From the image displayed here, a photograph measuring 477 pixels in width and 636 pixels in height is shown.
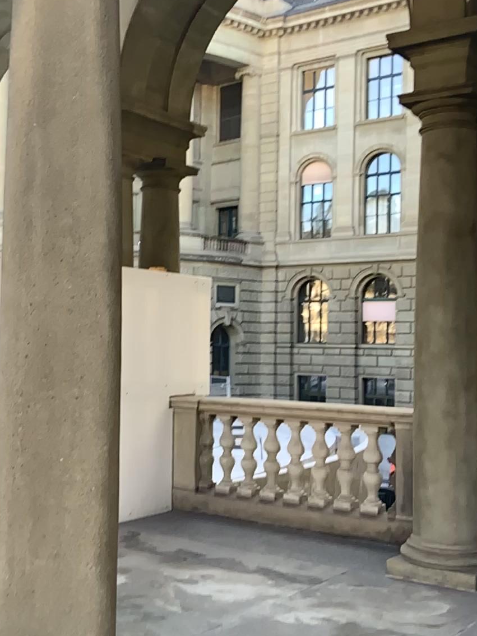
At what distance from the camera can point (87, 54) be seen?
2.85 meters

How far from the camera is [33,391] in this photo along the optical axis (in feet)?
9.37

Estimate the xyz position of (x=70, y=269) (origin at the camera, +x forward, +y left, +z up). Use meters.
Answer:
(2.82, 0.53, 0.16)

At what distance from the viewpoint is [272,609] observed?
4763 mm

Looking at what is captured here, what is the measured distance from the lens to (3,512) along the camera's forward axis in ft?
9.41

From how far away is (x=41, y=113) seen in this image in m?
2.87

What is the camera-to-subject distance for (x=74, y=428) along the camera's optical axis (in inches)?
110

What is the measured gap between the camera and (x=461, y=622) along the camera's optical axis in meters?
4.71

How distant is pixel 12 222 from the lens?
2.93 m

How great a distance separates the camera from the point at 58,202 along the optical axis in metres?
2.84
